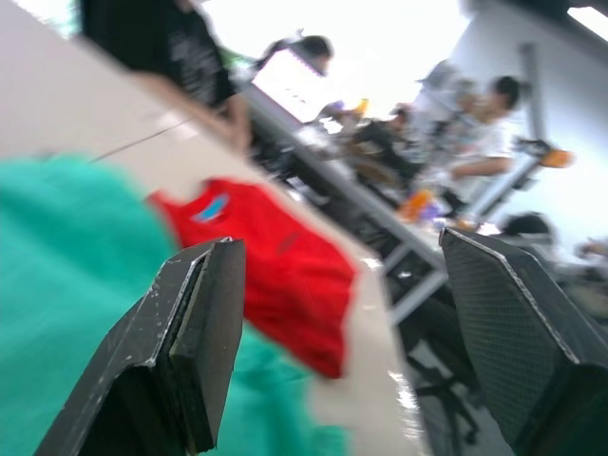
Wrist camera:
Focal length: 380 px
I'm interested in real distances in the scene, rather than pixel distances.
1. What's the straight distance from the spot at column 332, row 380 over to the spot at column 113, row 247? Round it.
Just about 19 cm.
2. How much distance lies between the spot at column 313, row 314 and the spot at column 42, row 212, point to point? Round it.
Looks like 20 cm.
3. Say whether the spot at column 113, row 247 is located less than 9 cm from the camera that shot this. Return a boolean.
False
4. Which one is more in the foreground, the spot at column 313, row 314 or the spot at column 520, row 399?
the spot at column 520, row 399
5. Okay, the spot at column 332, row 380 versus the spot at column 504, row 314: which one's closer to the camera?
The spot at column 504, row 314.
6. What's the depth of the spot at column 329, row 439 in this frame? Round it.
Its depth is about 22 cm.
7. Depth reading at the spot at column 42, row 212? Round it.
About 19 cm from the camera.
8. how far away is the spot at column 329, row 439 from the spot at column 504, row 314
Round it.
roughly 18 cm
